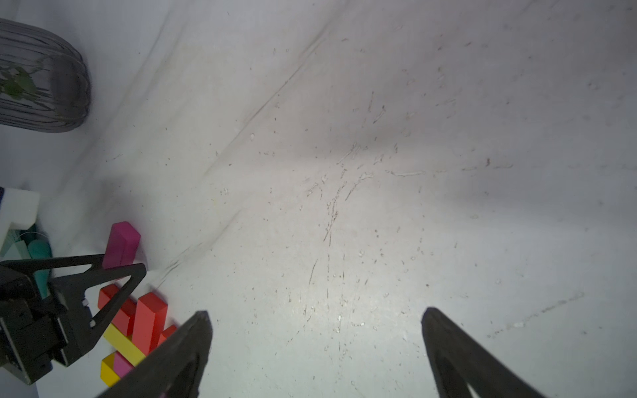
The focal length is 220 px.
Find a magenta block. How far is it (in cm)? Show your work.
Location: (124, 236)
Opposite edges: (107, 243), (136, 250)
Size in the image = sqrt((136 - 107)^2 + (250 - 243)^2) = 30 px
Physical size ≈ 3.3 cm
Depth = focal length * physical size / size in the image = 220 * 3.3 / 30 = 24.2 cm
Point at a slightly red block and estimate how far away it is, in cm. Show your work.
Location: (151, 312)
Opposite edges: (143, 352), (154, 294)
Size in the image = sqrt((154 - 143)^2 + (352 - 294)^2) = 59 px
Physical size ≈ 6.4 cm
Depth = focal length * physical size / size in the image = 220 * 6.4 / 59 = 23.9 cm
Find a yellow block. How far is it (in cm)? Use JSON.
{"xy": [120, 342], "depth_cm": 27.4}
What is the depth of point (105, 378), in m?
0.298
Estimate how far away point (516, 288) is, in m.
0.134
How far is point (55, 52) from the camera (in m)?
0.239
